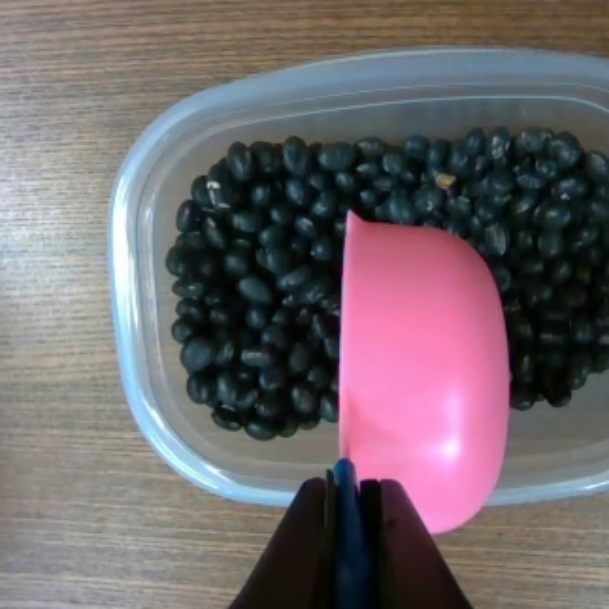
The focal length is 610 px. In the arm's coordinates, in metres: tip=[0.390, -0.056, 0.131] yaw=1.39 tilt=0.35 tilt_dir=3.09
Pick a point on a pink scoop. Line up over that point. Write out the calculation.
Pink scoop: pixel (425, 378)
Where the gripper would land: (358, 458)
Offset right in the picture: about 0.013 m
Offset up in the picture: about 0.015 m
Picture right, in the arm's axes = (cos(yaw), sin(yaw)) = (cos(1.39), sin(1.39)) = (0.180, 0.984)
Picture up, in the arm's axes = (-sin(yaw), cos(yaw)) = (-0.984, 0.180)
Move = offset right * picture right + offset up * picture up = 0.013 * (0.180, 0.984) + 0.015 * (-0.984, 0.180) = (-0.012, 0.015) m
Target = tip + move = (0.390, -0.056) + (-0.012, 0.015) = (0.378, -0.041) m
Length of the move = sqrt((-0.012)^2 + 0.015^2) = 0.019 m
Lined up to begin with (within 0.02 m)? 0.019 < 0.02, so yes
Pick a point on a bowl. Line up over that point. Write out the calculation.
Bowl: pixel (432, 91)
Where the gripper would land: (358, 458)
Offset right in the picture: about 0.016 m
Offset up in the picture: about 0.080 m
Picture right, in the arm's axes = (cos(yaw), sin(yaw)) = (cos(1.39), sin(1.39)) = (0.180, 0.984)
Picture up, in the arm's axes = (-sin(yaw), cos(yaw)) = (-0.984, 0.180)
Move = offset right * picture right + offset up * picture up = 0.016 * (0.180, 0.984) + 0.080 * (-0.984, 0.180) = (-0.076, 0.030) m
Target = tip + move = (0.390, -0.056) + (-0.076, 0.030) = (0.314, -0.026) m
Length of the move = sqrt((-0.076)^2 + 0.030^2) = 0.082 m
Lined up to begin with (within 0.02 m)? 0.082 >= 0.02, so no
